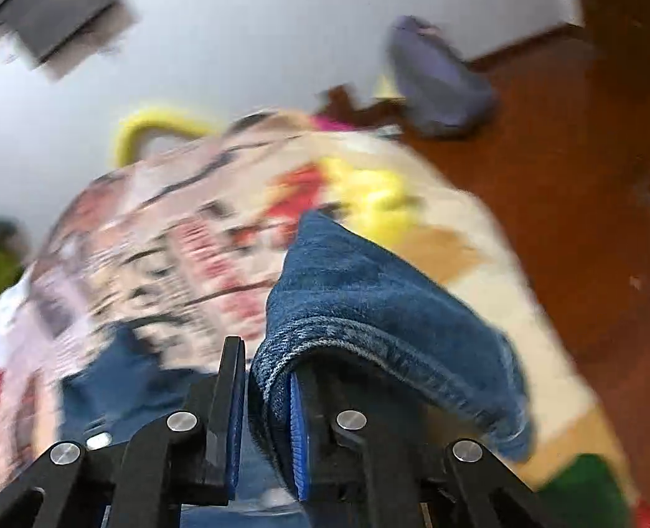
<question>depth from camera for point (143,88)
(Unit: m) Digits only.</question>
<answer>1.23</answer>
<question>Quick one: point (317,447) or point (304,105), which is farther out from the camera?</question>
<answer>point (304,105)</answer>
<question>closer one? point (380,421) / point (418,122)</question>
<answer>point (380,421)</answer>
